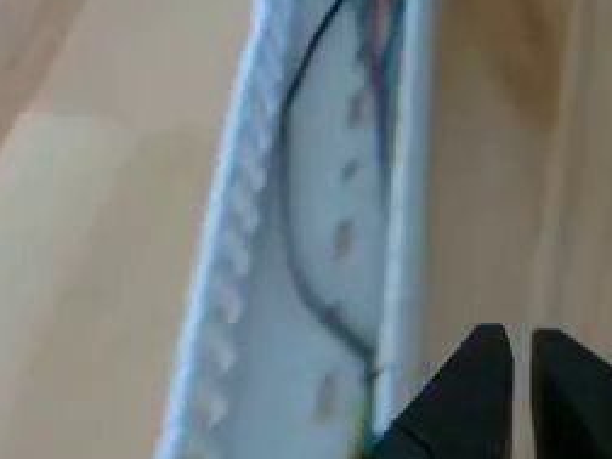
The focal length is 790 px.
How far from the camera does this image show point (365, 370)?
22.4 centimetres

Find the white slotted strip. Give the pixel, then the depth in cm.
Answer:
(302, 144), 26.9 cm

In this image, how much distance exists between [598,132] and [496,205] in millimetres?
45

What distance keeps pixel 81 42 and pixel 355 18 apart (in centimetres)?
10.3

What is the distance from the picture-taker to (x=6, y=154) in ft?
0.945

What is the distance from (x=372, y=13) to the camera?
0.961 ft

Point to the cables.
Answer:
(314, 44)

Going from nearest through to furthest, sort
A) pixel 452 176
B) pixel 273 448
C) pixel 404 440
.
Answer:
pixel 404 440
pixel 273 448
pixel 452 176

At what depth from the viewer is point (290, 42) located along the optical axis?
0.294 m

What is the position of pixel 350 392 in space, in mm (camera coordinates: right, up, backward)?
(13, -46, -222)

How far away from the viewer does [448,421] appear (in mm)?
75

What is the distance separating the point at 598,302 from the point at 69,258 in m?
0.163

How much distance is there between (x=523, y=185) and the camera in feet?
0.803

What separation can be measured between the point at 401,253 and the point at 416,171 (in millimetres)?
31

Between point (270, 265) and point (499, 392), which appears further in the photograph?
point (270, 265)

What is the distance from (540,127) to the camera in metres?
0.255

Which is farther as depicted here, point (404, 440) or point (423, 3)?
point (423, 3)

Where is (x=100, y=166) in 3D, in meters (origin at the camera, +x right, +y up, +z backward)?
(-0.066, 0.021, -0.279)

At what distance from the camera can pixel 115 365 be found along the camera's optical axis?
240mm
